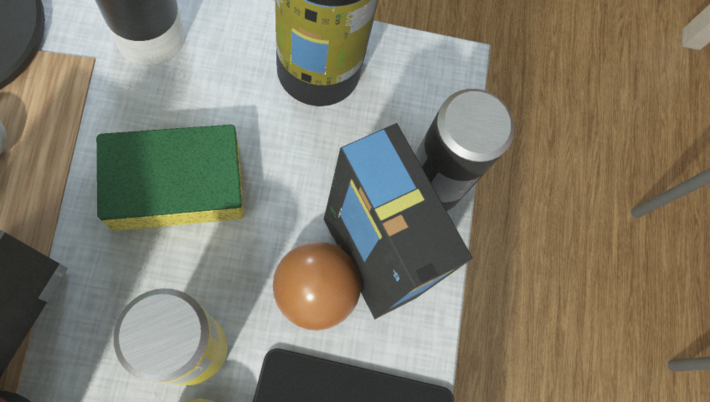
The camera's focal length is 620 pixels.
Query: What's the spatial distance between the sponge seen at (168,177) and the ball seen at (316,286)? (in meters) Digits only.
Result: 0.145
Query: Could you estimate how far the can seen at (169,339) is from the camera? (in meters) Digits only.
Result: 0.350
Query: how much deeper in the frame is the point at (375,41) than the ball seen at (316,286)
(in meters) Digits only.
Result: 0.139
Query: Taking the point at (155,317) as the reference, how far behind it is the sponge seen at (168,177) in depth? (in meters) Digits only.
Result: 0.123
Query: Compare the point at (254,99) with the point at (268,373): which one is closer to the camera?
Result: point at (268,373)
